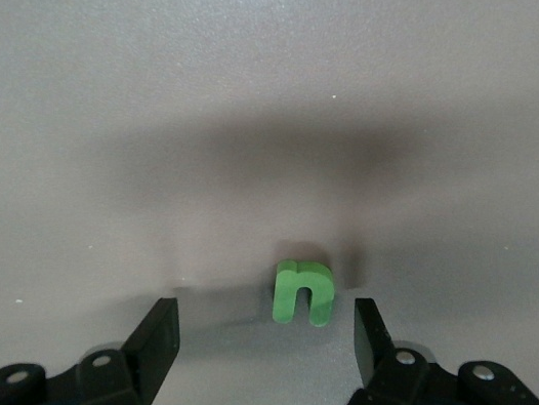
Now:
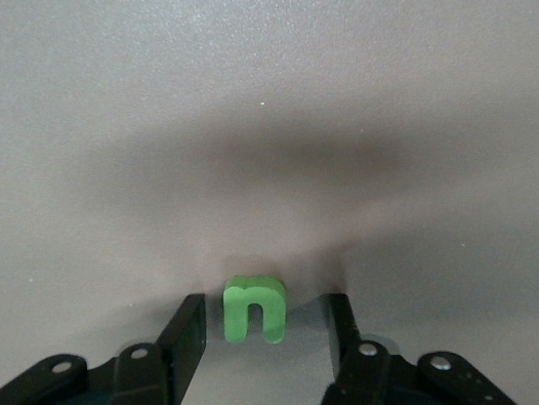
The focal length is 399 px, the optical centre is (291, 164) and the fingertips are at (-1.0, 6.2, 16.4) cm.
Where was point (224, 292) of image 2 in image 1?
[277, 275]
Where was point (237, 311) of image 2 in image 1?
[287, 293]
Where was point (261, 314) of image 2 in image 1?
[309, 298]
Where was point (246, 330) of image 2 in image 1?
[293, 312]
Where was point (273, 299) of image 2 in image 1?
[323, 285]
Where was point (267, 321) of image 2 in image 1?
[315, 305]
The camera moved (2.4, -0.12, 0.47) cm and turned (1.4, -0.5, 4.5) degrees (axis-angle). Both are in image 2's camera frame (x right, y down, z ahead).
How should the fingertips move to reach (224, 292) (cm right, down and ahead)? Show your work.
In image 1: (277, 275)
Lens distortion: small
Corrected for the turn = (277, 275) rotated by (-1.4, 0.5, -4.5) degrees = (290, 286)
Parallax in x = 290 − 224 = 66 px
Pixels from centre = 290 − 291 = -1 px
Depth = (focal length × move right − pixels from centre × move ahead) ÷ parallax = (399 × 2.4 − (-1) × 0.47) ÷ 66 = (957.6 − (-0.47)) ÷ 66 = 958.07 ÷ 66 = 14.5 cm
Right of the camera = (x − centre x) × depth ÷ focal length = (224 − 291) × 14.5 ÷ 399 = -2.4 cm
Down from the camera = (y − centre y) × depth ÷ focal length = (292 − 164) × 14.5 ÷ 399 = 4.7 cm
Offset = (right, down, depth) − fingertips = (-2.4, 4.7, 14.5) − (-1.0, 6.2, 16.4) = (-1.4, -1.5, -1.9) cm
Would closing now pinch that exact spot? maybe
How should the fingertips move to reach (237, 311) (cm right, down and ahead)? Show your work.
In image 1: (287, 293)
Lens distortion: small
Corrected for the turn = (287, 293) rotated by (-1.4, 0.5, -4.5) degrees = (301, 304)
Parallax in x = 301 − 237 = 64 px
Pixels from centre = 301 − 291 = 10 px
Depth = (focal length × move right − pixels from centre × move ahead) ÷ parallax = (399 × 2.4 − 10 × 0.47) ÷ 64 = (957.6 − 4.7) ÷ 64 = 952.9 ÷ 64 = 14.9 cm
Right of the camera = (x − centre x) × depth ÷ focal length = (237 − 291) × 14.9 ÷ 399 = -2.0 cm
Down from the camera = (y − centre y) × depth ÷ focal length = (311 − 164) × 14.9 ÷ 399 = 5.5 cm
Offset = (right, down, depth) − fingertips = (-2.0, 5.5, 14.9) − (-1.0, 6.2, 16.4) = (-1.0, -0.7, -1.5) cm
Would closing now pinch that exact spot? yes
